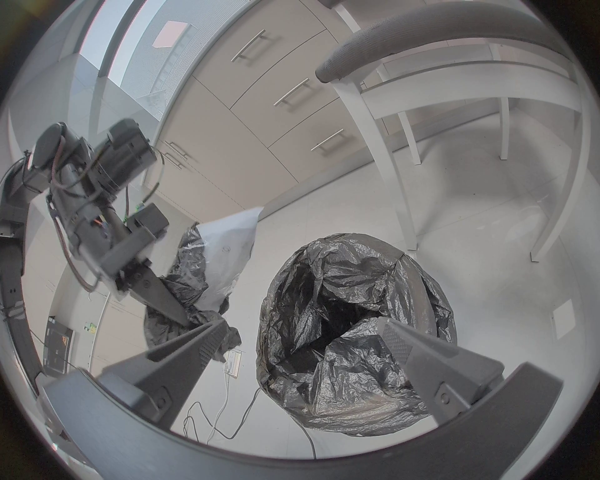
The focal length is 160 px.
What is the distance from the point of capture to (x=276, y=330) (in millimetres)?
221

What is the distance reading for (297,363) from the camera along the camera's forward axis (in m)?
0.20

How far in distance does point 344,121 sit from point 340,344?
0.67 meters

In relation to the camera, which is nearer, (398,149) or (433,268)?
(433,268)

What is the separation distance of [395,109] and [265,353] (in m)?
0.36

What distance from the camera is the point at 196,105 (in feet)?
1.51

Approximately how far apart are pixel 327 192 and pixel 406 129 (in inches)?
17.52

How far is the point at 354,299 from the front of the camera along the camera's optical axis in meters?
0.21

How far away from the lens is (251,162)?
68.7 centimetres

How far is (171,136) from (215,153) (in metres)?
0.25

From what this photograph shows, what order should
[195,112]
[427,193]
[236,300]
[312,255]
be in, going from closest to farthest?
1. [312,255]
2. [427,193]
3. [195,112]
4. [236,300]

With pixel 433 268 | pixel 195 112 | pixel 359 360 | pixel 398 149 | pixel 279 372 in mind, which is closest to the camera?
pixel 359 360

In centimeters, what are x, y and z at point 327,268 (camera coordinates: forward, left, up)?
(22.2, -3.8, -3.9)

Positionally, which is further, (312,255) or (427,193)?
(427,193)

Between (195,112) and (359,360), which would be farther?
(195,112)

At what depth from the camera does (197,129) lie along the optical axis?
545 mm

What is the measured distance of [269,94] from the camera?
0.45 metres

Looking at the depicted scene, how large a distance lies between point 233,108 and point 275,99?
6.62 inches

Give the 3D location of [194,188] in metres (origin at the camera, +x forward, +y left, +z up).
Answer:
(0.814, 0.610, 0.296)

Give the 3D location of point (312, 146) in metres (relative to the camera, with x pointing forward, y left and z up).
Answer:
(0.610, -0.049, 0.385)

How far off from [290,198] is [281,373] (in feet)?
2.78

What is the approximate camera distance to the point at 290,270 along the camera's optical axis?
26.6 cm

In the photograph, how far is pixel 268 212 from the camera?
101.5 centimetres
